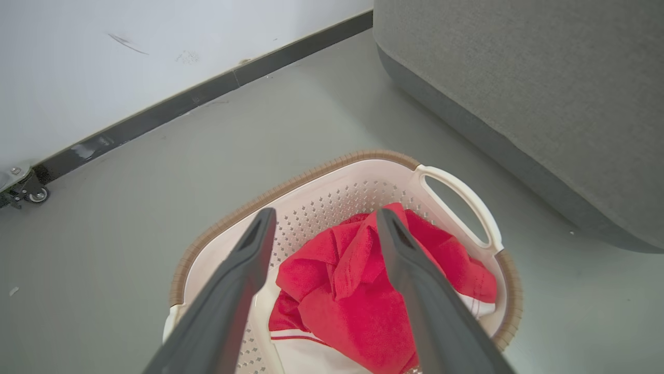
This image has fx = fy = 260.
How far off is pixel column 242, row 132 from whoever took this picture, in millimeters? 579 millimeters
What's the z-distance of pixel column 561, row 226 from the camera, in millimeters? 416 millimeters
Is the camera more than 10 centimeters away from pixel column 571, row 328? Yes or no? Yes
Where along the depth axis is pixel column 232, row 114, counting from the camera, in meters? 0.611 meters
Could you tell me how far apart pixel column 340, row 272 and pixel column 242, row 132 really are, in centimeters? 42.6 centimeters
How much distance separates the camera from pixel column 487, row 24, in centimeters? 30.0 centimeters
